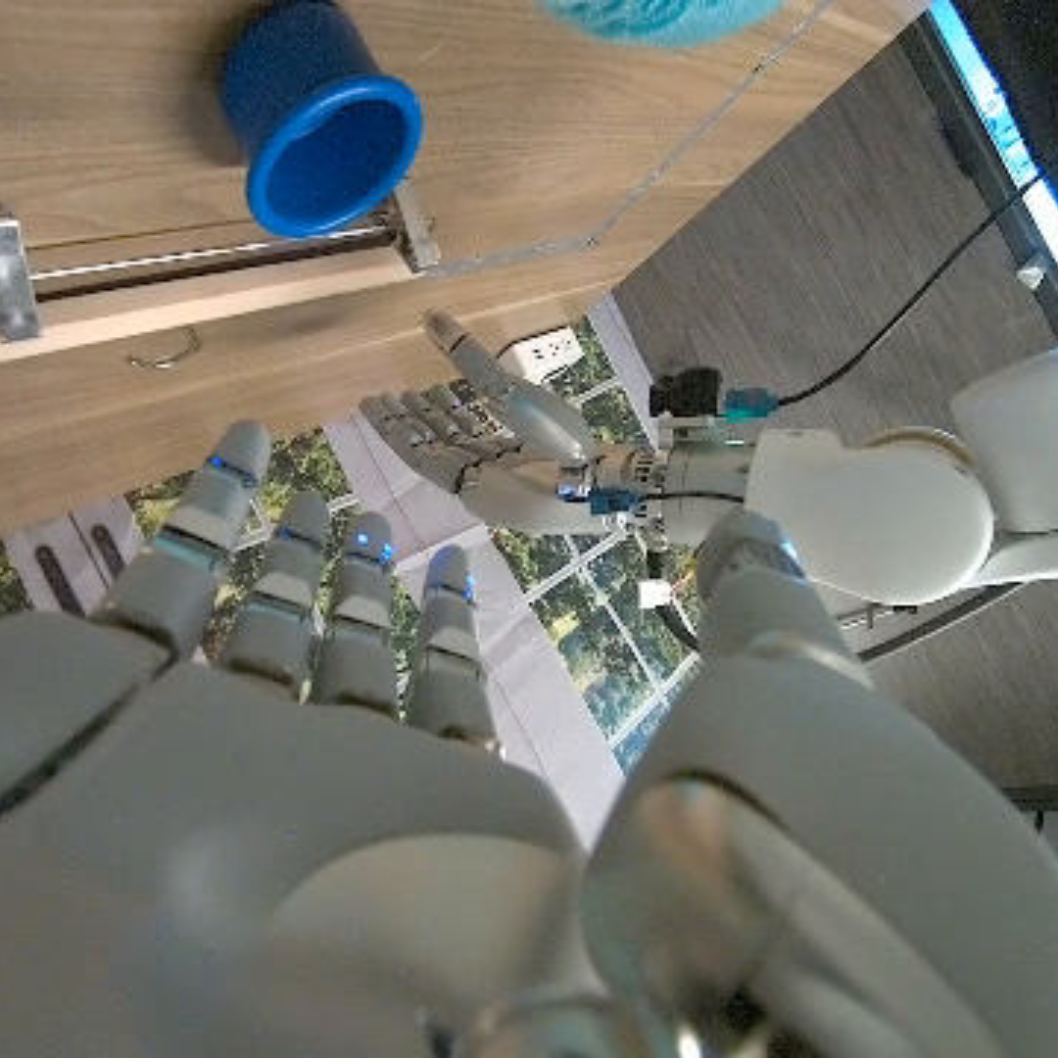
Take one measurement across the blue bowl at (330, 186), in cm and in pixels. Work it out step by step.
Actual span ≈ 6.0 cm
Edges: (249, 170), (373, 62)
Span in pixels = sqrt((373 - 249)^2 + (170 - 62)^2) = 164 px
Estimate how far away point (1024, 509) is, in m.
0.284
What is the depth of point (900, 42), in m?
1.528
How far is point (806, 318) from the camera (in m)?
1.798
